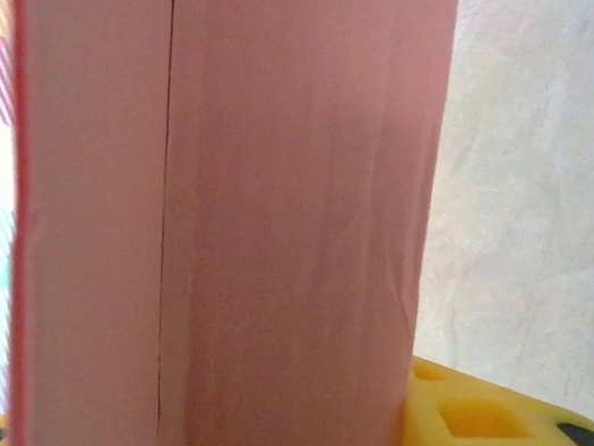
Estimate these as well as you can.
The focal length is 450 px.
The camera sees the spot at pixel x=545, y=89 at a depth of 0.309 meters.
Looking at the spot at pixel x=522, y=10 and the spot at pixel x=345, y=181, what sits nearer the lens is the spot at pixel x=345, y=181.
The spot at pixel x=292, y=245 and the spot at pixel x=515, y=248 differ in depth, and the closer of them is the spot at pixel x=292, y=245.
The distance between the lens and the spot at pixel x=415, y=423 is 0.065 meters.
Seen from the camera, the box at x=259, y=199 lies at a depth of 0.060 meters.
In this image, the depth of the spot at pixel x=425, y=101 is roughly 0.064 meters.
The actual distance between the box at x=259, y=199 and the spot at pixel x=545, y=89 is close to 0.317 meters.
